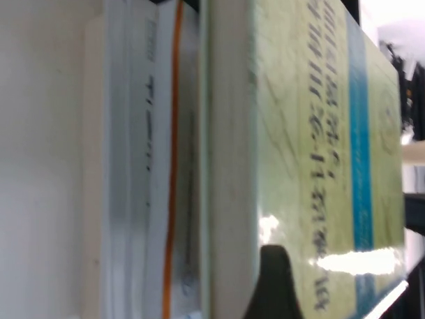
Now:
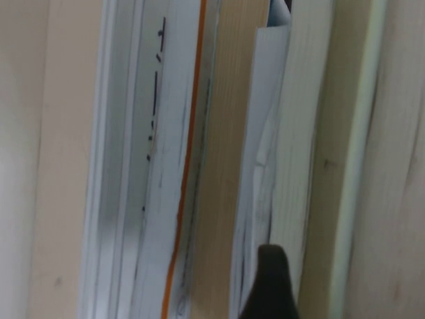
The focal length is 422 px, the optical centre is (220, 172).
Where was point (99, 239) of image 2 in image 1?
[112, 223]
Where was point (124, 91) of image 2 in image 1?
[123, 123]
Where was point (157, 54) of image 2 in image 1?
[147, 98]
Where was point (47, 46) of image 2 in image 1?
[83, 108]
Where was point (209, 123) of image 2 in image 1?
[195, 142]
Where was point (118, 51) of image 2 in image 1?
[116, 98]
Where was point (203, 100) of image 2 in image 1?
[186, 125]
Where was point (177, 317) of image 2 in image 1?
[184, 286]
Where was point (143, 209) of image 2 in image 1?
[147, 204]
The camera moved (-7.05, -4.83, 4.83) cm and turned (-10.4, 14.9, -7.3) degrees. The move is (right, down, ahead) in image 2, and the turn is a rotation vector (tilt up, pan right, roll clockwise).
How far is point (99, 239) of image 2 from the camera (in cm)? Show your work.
In image 1: (112, 223)
Lens distortion: small
Without the rotation = (112, 223) rotated by (10.4, -14.9, 7.3) degrees = (-17, 124)
Disparity in x = -17 - 99 = -116 px
Pixels from centre = -17 - 220 = -237 px
Depth = (focal length · move right - pixels from centre · move ahead) / disparity = (422 · (-7.05) - (-237) · 4.83) / (-116) = (-2975.1 - (-1144.71)) / (-116) = -1830.39 / (-116) = 15.8 cm
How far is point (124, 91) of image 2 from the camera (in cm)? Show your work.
In image 1: (123, 123)
Lens distortion: small
Without the rotation = (123, 123) rotated by (10.4, -14.9, 7.3) degrees = (3, 11)
Disparity in x = 3 - 124 = -121 px
Pixels from centre = 3 - 220 = -217 px
Depth = (focal length · move right - pixels from centre · move ahead) / disparity = (422 · (-7.05) - (-217) · 4.83) / (-121) = (-2975.1 - (-1048.11)) / (-121) = -1926.99 / (-121) = 15.9 cm
